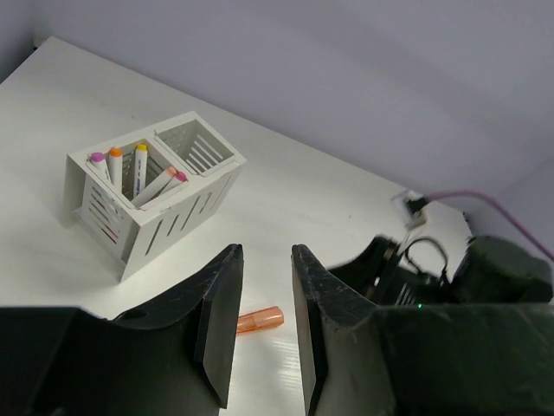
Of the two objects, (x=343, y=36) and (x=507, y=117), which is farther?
(x=507, y=117)

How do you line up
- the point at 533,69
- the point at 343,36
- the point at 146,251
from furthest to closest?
the point at 533,69, the point at 343,36, the point at 146,251

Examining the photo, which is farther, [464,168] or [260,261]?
[464,168]

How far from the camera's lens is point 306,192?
0.684 meters

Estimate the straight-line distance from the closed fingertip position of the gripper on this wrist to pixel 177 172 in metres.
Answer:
0.278

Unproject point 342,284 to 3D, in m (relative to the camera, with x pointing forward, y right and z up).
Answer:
(0.097, 0.018, -0.021)

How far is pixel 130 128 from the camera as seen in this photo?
1.828 ft

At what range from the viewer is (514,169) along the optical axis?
935mm

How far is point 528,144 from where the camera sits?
868mm

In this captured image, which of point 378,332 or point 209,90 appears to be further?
point 209,90

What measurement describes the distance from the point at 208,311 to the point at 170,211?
31.5cm

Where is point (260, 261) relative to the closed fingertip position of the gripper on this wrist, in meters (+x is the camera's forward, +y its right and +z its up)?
(0.378, -0.024, -0.059)

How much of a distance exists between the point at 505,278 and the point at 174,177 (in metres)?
0.340

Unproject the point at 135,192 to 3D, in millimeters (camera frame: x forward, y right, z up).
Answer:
(414, -177, 25)

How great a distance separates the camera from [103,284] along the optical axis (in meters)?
0.399

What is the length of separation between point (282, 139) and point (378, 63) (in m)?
0.252

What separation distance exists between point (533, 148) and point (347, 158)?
492mm

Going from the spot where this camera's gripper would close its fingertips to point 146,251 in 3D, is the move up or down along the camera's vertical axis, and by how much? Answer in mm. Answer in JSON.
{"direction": "down", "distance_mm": 30}

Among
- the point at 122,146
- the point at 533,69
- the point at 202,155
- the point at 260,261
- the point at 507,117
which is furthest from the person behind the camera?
the point at 507,117

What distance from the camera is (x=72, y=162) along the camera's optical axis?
0.348 meters

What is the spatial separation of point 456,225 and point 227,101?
0.703 meters

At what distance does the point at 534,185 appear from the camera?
915 millimetres

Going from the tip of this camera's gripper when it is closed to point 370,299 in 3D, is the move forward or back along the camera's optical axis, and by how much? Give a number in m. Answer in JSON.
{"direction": "forward", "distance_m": 0.203}

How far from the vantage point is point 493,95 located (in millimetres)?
757

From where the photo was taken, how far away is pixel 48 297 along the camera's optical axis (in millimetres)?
364

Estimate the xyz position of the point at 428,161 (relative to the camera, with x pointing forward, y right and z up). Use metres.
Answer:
(0.899, 0.396, 0.136)

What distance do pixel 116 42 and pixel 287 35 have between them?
323 millimetres
